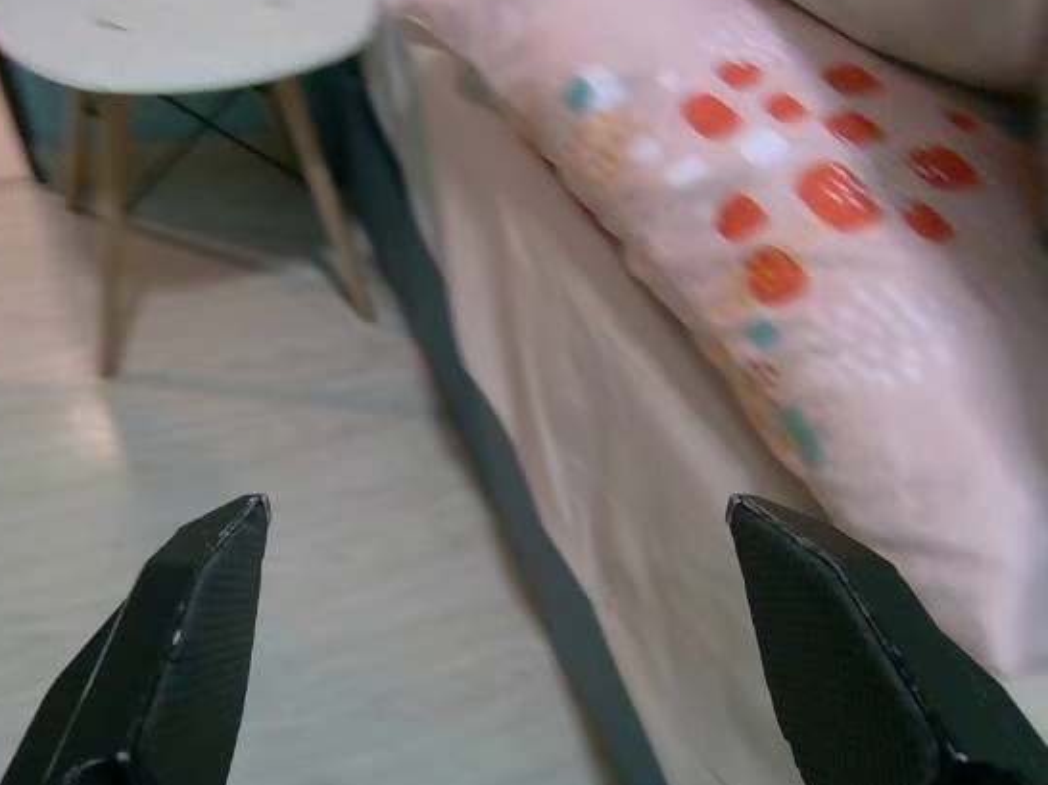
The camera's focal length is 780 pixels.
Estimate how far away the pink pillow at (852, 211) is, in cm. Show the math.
Physical size ≈ 18.5 cm
Edge pixels: (700, 344), (969, 110)
Size in pixels = √((969 - 700)² + (344 - 110)²) = 357 px
Depth = focal length · physical size / size in pixels = 780 · 18.5 / 357 = 40.4 cm
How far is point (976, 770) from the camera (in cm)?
6.5
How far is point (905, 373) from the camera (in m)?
0.35
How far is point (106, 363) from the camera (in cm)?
93.7
